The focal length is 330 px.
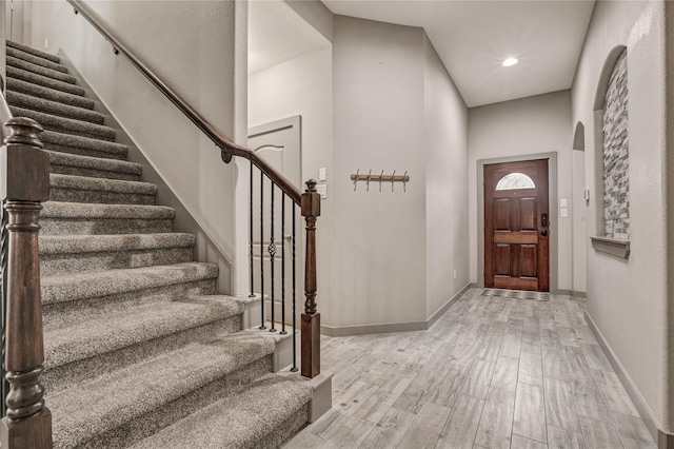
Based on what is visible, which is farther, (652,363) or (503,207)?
(503,207)

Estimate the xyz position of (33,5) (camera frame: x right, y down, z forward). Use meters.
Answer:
(-3.86, -2.78, 4.25)

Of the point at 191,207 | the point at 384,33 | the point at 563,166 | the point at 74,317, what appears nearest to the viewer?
the point at 74,317

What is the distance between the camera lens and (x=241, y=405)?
1.46 meters

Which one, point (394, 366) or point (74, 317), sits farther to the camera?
point (394, 366)

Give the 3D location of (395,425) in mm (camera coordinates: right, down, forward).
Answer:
(293, 1007, 1679)

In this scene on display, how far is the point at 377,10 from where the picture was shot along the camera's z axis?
2.99 meters

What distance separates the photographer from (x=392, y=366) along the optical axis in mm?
2377

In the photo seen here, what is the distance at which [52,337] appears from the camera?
4.15ft

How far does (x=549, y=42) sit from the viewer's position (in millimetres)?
3494

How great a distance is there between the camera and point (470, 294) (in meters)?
4.83

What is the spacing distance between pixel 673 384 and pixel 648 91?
1352mm

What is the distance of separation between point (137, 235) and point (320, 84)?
2037 mm

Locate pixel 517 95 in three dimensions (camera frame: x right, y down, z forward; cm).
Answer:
(262, -187, 486)

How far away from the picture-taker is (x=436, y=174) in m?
3.65

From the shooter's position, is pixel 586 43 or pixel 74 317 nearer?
pixel 74 317

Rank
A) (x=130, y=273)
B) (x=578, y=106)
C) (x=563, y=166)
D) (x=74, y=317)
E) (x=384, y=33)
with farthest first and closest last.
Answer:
(x=563, y=166) > (x=578, y=106) > (x=384, y=33) > (x=130, y=273) > (x=74, y=317)

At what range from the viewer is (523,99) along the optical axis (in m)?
4.94

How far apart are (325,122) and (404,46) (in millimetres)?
1130

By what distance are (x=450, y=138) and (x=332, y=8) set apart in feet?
6.91

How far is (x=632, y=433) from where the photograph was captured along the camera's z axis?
161cm

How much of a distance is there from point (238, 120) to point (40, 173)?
4.25 ft

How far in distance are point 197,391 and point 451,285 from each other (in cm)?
341
